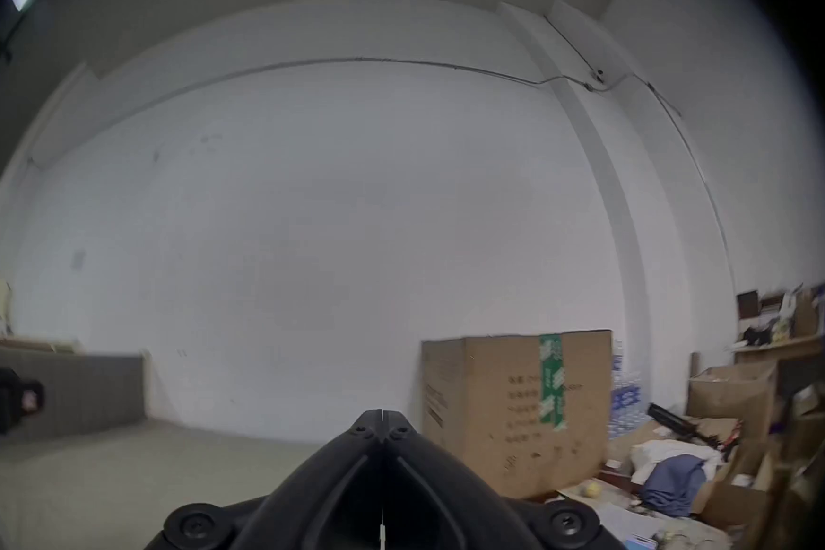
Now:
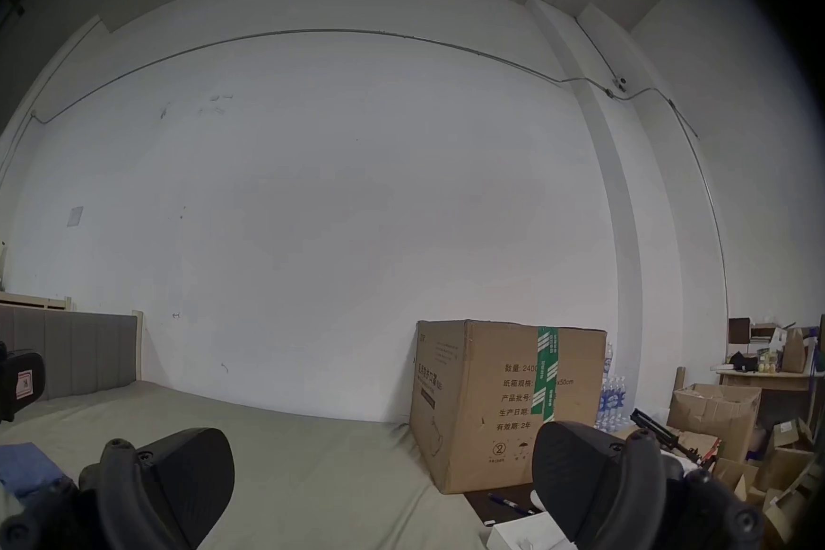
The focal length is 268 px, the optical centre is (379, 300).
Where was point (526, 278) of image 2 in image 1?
[526, 286]
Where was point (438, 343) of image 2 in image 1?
[441, 361]
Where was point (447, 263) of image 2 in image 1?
[445, 280]
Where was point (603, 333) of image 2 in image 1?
[608, 332]
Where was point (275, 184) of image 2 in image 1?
[269, 216]
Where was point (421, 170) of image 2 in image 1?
[411, 190]
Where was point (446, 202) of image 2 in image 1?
[438, 219]
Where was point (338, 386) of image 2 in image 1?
[347, 412]
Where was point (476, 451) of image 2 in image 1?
[487, 467]
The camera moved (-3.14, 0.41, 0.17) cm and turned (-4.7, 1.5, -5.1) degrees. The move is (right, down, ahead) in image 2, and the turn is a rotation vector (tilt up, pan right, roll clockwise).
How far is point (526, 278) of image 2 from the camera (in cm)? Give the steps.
In image 1: (526, 286)
Lens distortion: too large to triangulate
Estimated depth ≈ 133.7 cm
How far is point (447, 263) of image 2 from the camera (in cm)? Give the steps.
In image 1: (445, 280)
Lens distortion: small
Corrected for the turn = (445, 280) rotated by (4.7, -1.5, 5.1) degrees = (441, 264)
Parallax in x = 441 - 447 = -6 px, too small to triangulate
Estimated depth ≈ 130.3 cm
